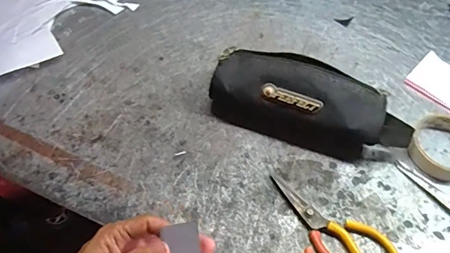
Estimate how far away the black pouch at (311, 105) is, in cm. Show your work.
Endpoints: (213, 72), (412, 137)
Physical size ≈ 26.3 cm
Size in the image = √((412 - 213)² + (137 - 72)²) = 209 px
Focal length ≈ 410 px
Distance from the camera = focal length × physical size / size in the image = 410 × 26.3 / 209 = 51.6 cm
